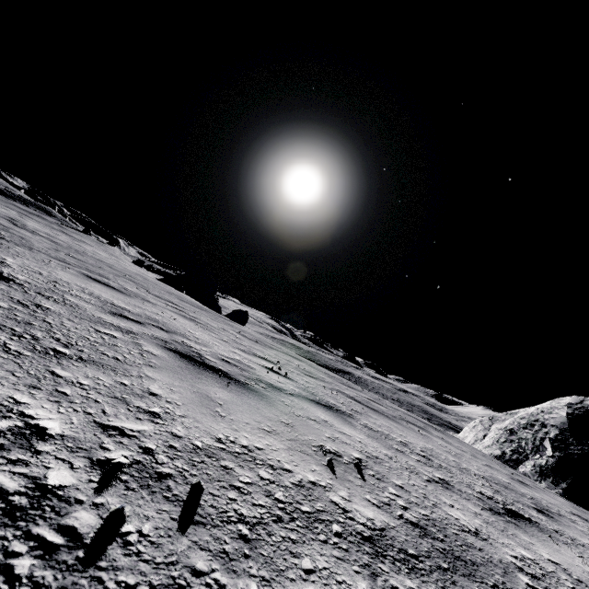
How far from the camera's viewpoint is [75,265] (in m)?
6.80

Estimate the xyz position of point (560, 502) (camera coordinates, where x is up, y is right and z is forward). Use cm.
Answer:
(-415, 531, 589)

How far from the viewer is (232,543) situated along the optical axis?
957mm

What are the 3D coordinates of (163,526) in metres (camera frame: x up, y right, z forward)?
(-0.71, -0.40, 0.90)

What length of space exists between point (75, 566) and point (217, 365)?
103 inches

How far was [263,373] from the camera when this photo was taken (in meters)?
4.16

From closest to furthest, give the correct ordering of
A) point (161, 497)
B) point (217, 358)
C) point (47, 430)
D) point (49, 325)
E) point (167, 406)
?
point (161, 497) < point (47, 430) < point (167, 406) < point (49, 325) < point (217, 358)

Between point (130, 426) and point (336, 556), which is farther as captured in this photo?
point (130, 426)

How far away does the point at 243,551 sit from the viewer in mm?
945

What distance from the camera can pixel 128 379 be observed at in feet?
6.05

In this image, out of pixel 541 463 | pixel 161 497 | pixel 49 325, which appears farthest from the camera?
pixel 541 463

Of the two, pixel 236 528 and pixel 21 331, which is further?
pixel 21 331

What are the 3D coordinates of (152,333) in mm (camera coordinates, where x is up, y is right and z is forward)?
(-452, -1645, 3406)

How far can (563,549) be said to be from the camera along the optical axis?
2.55 metres

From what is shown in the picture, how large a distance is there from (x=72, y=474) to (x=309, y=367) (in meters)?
8.02

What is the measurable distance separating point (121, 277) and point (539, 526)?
34.6ft

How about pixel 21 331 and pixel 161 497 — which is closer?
pixel 161 497

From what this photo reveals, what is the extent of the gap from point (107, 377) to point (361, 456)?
1.99 metres

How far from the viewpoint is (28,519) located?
29.2 inches

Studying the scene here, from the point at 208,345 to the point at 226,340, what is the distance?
1595mm

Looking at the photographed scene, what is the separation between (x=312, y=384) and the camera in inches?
214

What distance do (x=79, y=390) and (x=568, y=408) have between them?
52.9 ft

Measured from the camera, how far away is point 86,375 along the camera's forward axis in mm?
1653
